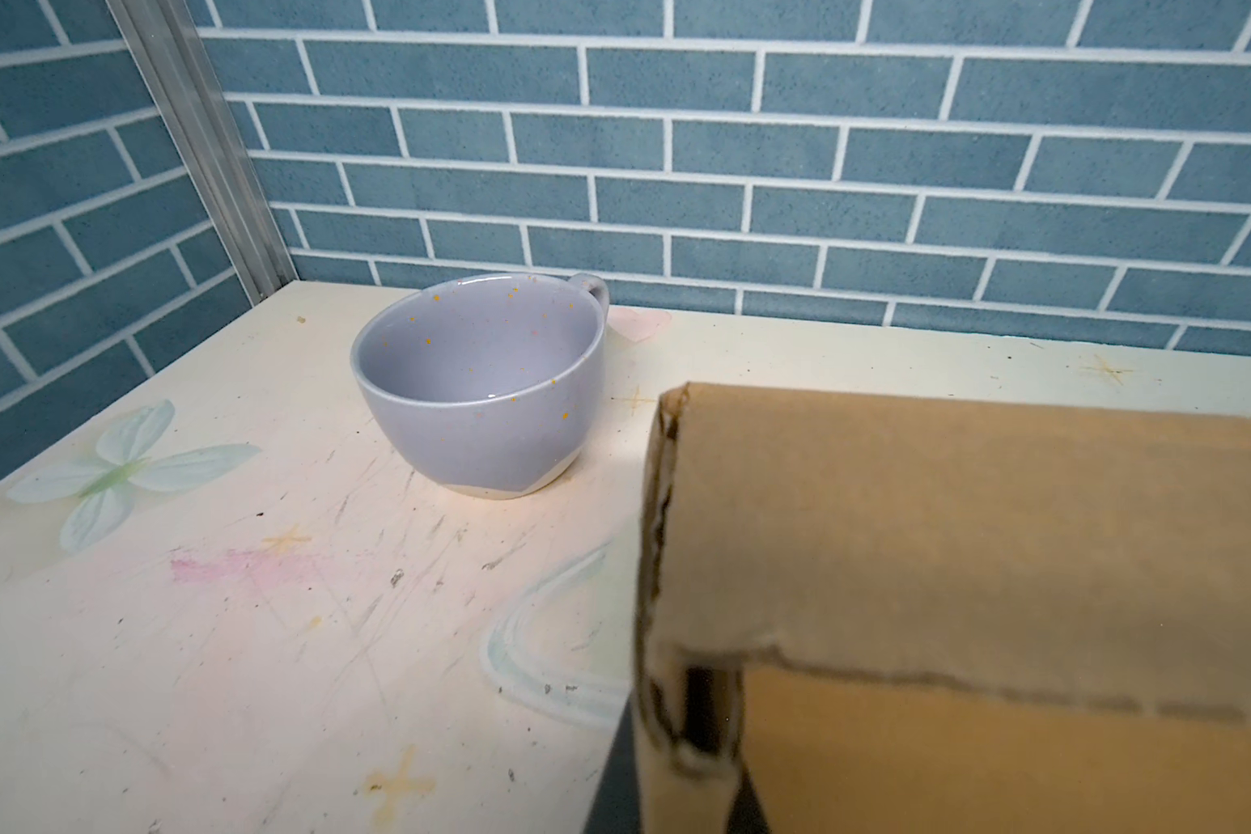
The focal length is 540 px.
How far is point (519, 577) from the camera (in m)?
0.257
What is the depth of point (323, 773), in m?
0.194
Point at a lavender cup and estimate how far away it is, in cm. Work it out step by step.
Position in the image: (476, 363)
Endpoints: (479, 276), (479, 496)
Apparent span = 496 - 276 = 220 px
Actual span: about 12.4 cm
Distance = focal length * actual span / apparent span = 540 * 12.4 / 220 = 30.4 cm
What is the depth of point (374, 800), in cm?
18.7
